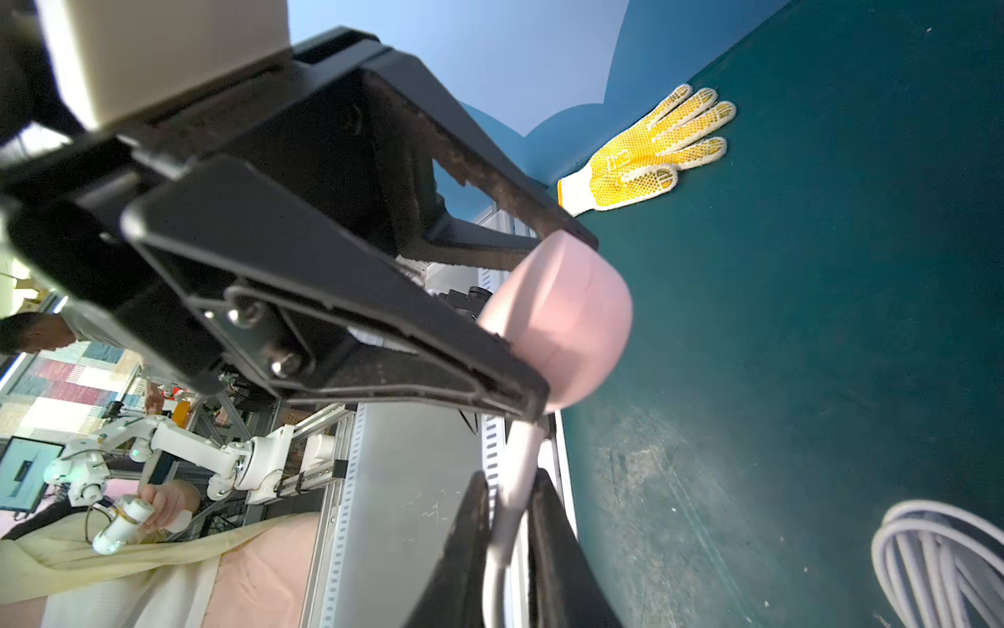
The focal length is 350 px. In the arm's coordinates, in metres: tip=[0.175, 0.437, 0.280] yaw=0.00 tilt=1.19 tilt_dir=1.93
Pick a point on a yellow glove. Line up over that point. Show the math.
Yellow glove: at (629, 173)
Where the gripper would land: (521, 498)
Error right in the picture: about -0.010 m, ignoring height (the point only appears right of the landing spot because of the viewpoint)
Error up in the picture: about 0.366 m
Picture right, in the arm's axes = (cos(yaw), sin(yaw)) = (cos(0.00), sin(0.00)) = (1.000, 0.000)
Picture up, in the arm's axes = (-sin(yaw), cos(yaw)) = (0.000, 1.000)
Move = error right * picture right + error up * picture up = -0.010 * (1.000, 0.000) + 0.366 * (0.000, 1.000) = (-0.010, 0.366) m
Target = tip + move = (0.175, 0.437) + (-0.010, 0.366) = (0.165, 0.803) m
Length of the move = sqrt((-0.010)^2 + 0.366^2) = 0.366 m
Lined up already (within 0.02 m)? 0.366 >= 0.02, so no
